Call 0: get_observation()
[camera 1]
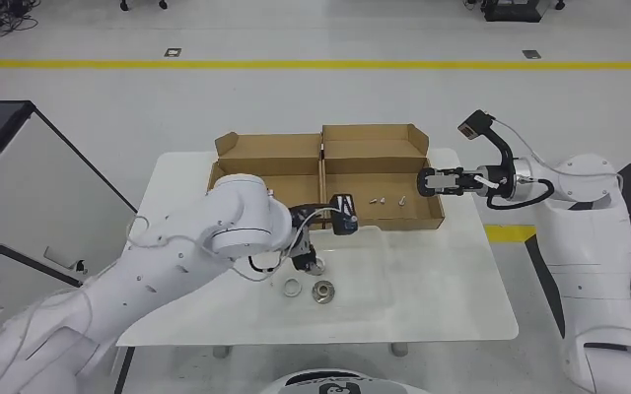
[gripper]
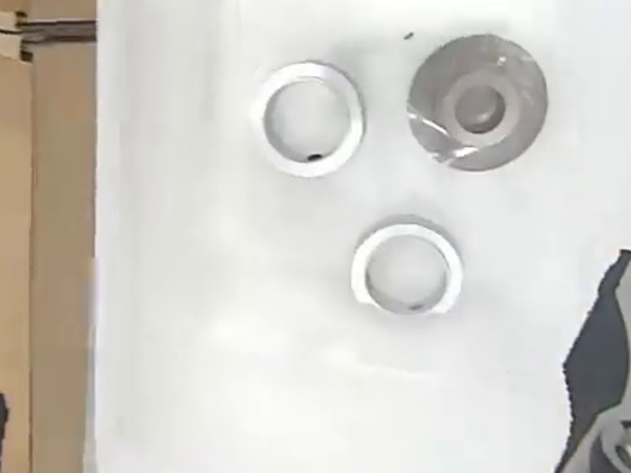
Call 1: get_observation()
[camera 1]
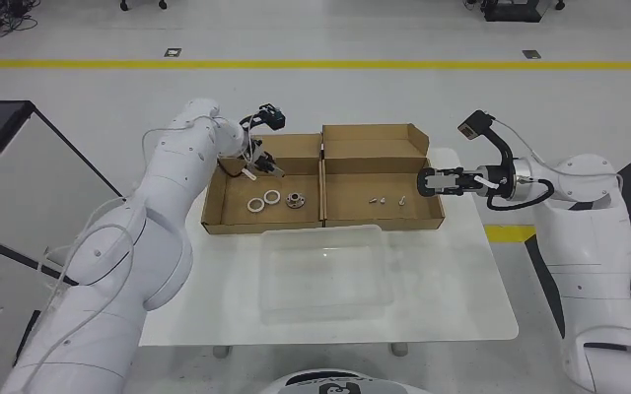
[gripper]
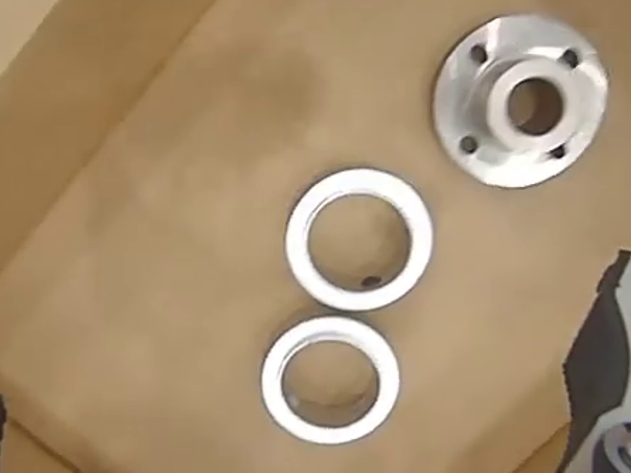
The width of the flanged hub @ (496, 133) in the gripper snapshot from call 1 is 0.057 meters.
